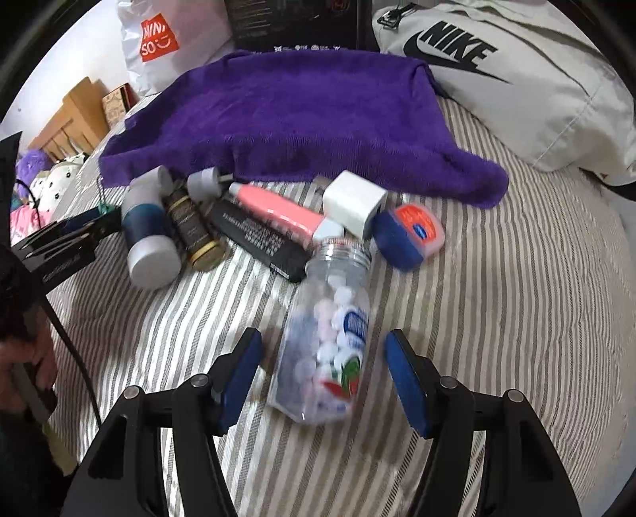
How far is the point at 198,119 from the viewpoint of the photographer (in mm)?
207

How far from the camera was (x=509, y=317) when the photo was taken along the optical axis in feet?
0.380

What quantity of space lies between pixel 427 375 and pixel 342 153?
0.397ft

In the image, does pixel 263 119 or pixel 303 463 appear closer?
pixel 303 463

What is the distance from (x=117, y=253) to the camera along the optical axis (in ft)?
0.495

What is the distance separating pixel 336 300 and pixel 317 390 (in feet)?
0.120

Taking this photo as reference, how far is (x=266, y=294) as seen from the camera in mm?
131

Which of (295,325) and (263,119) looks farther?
(263,119)

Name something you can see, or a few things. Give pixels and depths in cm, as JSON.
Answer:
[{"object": "pill bottle", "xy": [328, 338], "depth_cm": 9.1}, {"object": "striped bed", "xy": [497, 318], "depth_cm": 11.6}, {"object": "white charger", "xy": [354, 205], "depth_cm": 12.2}]

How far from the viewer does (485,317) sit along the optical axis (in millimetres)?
118

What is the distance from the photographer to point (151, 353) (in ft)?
0.386

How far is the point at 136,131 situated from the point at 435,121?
299 millimetres

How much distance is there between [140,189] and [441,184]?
20.7 cm

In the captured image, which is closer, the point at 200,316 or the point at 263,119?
the point at 200,316

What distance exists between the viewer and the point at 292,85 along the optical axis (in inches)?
8.59

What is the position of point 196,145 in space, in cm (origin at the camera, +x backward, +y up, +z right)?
(-13.9, 8.8, -8.9)

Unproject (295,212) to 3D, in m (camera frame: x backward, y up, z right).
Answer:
(-0.139, 0.034, -0.016)

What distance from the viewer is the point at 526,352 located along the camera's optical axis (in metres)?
0.106
